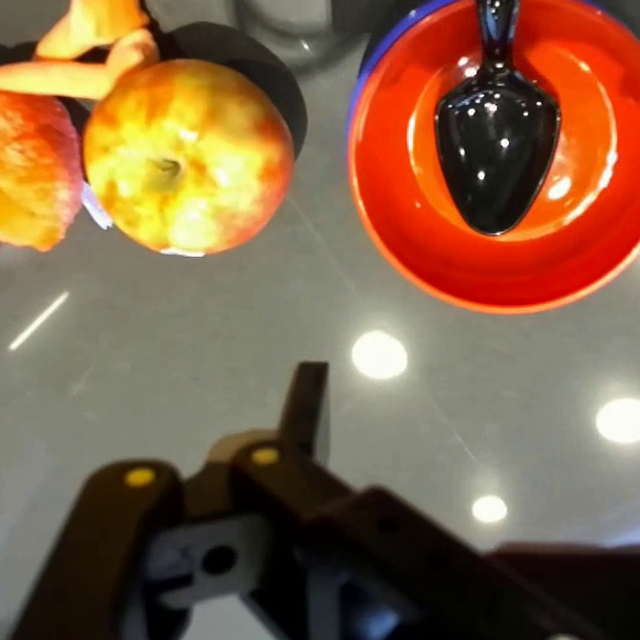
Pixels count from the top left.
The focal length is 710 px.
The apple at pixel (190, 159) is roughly 82 mm across.
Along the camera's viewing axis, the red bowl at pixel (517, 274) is 344 mm out.
